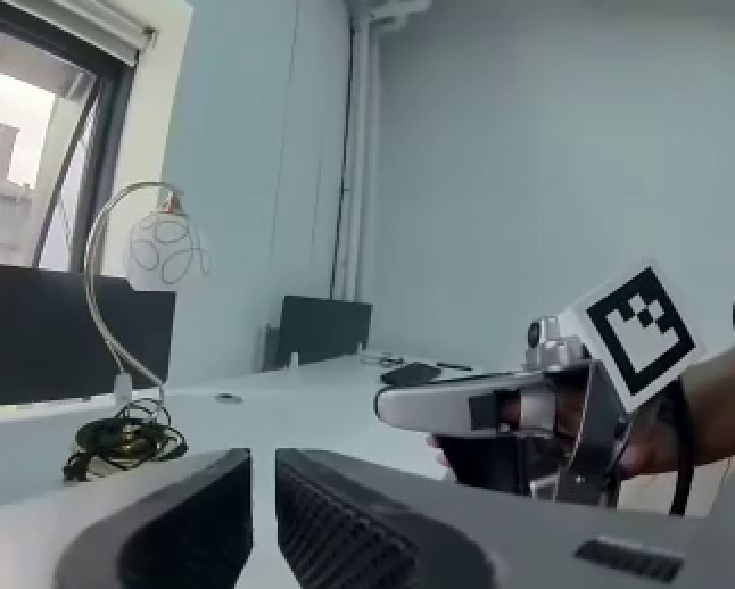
1. Along the viewing direction, how far away is the surface at [494, 35] (cm)?
173.3 cm
2. Check if the surface at [246, 151] is closer to camera than the surface at [433, 17]. (Y/N)
Y
3. Which is nearer in depth, the lamp at [164, 249] or the surface at [283, 144]?
The lamp at [164, 249]
4. Given the surface at [260, 153] and the surface at [269, 428], return the one farther from the camera.
The surface at [260, 153]
